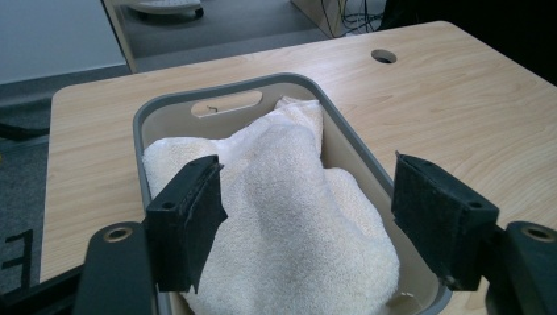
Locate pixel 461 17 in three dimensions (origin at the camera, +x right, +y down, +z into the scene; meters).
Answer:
(0.661, -0.505, 1.027)

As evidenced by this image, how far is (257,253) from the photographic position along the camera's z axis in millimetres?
179

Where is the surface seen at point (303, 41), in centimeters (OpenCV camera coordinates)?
(15.0, -69.3, 171.1)

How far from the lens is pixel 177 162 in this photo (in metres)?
0.237

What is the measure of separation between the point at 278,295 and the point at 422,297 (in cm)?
11.7

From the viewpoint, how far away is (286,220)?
16.8 centimetres

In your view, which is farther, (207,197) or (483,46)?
(483,46)

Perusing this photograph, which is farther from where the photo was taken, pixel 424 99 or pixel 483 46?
pixel 483 46

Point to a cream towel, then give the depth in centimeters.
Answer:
[289, 218], 16.8 centimeters

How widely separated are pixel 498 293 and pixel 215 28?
1.918 metres

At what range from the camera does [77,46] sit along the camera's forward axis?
1.253 metres

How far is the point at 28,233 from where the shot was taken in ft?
2.964

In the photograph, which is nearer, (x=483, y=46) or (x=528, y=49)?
(x=483, y=46)

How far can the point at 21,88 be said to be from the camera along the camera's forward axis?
1.283 metres

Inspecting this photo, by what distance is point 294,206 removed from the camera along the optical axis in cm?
16.6

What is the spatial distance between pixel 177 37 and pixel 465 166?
167.4 cm

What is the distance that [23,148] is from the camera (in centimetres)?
111.4

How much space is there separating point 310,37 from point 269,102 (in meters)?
1.564
